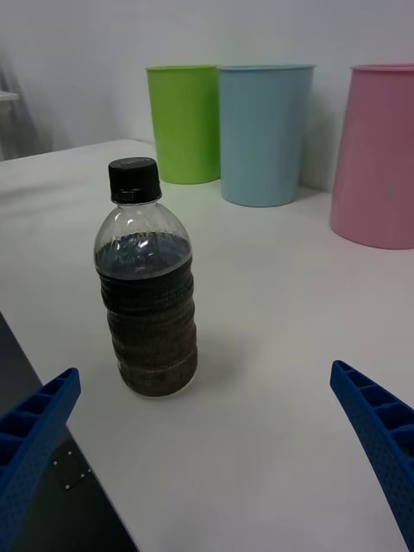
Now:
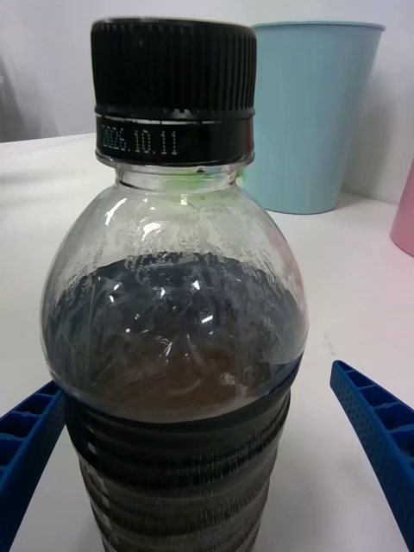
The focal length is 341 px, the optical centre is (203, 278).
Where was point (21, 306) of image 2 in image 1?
[62, 278]
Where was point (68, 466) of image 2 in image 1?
[100, 354]
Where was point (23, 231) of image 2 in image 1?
[55, 230]
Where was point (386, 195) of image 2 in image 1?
hidden
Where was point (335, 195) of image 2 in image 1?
[292, 191]
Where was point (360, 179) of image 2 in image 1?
[317, 176]
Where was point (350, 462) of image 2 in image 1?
[254, 349]
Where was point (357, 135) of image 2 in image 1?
[311, 141]
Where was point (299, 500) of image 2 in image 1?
[222, 365]
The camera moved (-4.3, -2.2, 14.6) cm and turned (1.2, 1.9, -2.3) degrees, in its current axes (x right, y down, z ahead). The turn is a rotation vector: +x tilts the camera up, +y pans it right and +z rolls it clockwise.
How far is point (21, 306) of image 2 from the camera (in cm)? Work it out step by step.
In image 1: (62, 278)
Lens distortion: small
Without the rotation = (62, 278) rotated by (-1.2, -1.9, 2.3) degrees = (49, 279)
Shift in x = 49 − 21 = 28 px
Pixels from centre = 49 − 203 = -154 px
Depth = (focal length × move right − pixels from centre × move ahead) / shift = (341 × (-4.3) − (-154) × 14.6) / 28 = (-1466.3 − (-2248.4)) / 28 = 782.1 / 28 = 27.9 cm
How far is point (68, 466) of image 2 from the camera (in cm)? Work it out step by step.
In image 1: (100, 354)
Lens distortion: small
Without the rotation = (100, 354) rotated by (-1.2, -1.9, 2.3) degrees = (84, 358)
Shift in y = 358 − 466 = -108 px
Pixels from centre = 358 − 278 = 80 px
Depth = (focal length × move down − pixels from centre × move ahead) / shift = (341 × (-2.2) − 80 × 14.6) / (-108) = (-750.2 − 1168) / (-108) = -1918.2 / (-108) = 17.8 cm
